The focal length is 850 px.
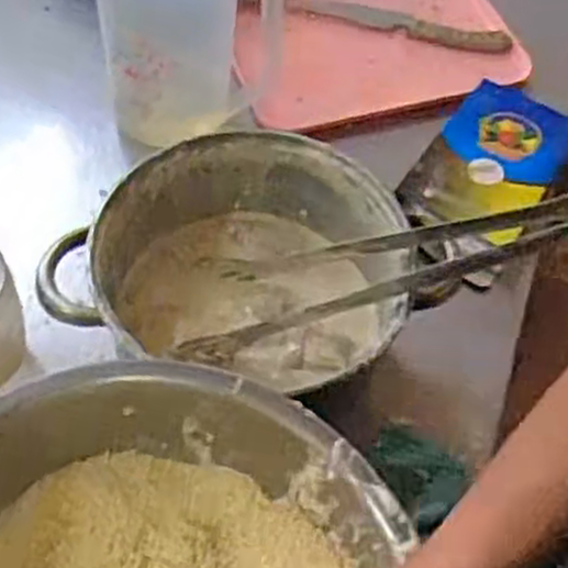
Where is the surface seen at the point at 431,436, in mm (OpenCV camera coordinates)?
(114, 119, 685)

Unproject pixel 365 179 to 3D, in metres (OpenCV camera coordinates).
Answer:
(0.062, -0.082, 0.670)

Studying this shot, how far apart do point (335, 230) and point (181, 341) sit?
170 mm

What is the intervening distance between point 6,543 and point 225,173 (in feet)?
1.07

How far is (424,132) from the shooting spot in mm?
876

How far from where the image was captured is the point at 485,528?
0.43 metres

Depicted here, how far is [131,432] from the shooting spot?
589mm

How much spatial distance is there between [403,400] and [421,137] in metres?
0.27

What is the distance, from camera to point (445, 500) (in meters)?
0.64

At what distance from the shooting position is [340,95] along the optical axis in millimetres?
912

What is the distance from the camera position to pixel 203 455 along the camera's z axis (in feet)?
2.00

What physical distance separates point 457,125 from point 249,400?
1.413 ft

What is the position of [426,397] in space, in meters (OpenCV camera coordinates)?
(0.132, 0.105, 0.815)

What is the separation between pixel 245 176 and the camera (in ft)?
2.30

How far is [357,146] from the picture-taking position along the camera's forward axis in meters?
0.86

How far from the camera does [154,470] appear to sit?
1.990ft

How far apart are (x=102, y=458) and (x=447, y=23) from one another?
2.019ft

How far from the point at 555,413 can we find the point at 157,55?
0.44 meters
